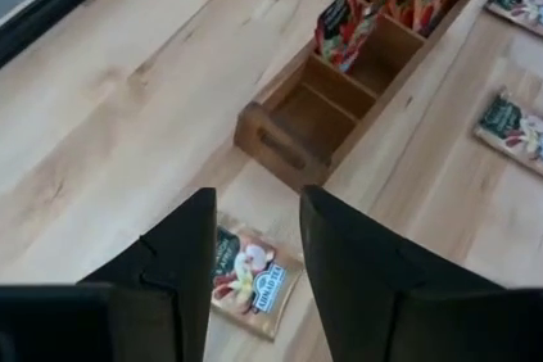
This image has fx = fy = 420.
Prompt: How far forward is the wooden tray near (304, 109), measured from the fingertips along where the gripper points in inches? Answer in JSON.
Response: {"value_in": 9.5}

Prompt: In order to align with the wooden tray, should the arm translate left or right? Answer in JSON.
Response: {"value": "right"}

